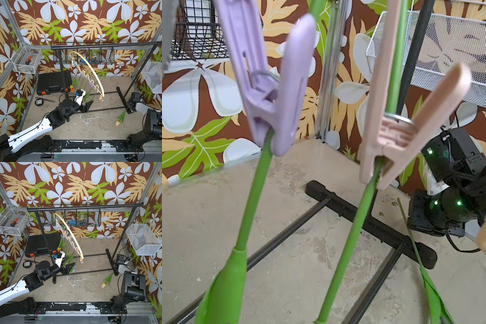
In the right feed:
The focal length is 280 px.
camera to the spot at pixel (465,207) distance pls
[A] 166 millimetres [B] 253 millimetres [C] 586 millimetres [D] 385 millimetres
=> [D] 385 millimetres
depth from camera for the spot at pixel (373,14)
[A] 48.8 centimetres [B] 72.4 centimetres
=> [B] 72.4 centimetres
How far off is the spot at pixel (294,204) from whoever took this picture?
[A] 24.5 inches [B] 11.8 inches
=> [A] 24.5 inches
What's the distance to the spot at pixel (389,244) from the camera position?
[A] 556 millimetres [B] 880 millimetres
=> [A] 556 millimetres
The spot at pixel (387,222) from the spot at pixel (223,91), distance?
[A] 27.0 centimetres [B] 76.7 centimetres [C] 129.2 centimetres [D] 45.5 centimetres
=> [D] 45.5 centimetres
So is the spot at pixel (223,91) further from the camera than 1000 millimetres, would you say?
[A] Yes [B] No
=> [B] No
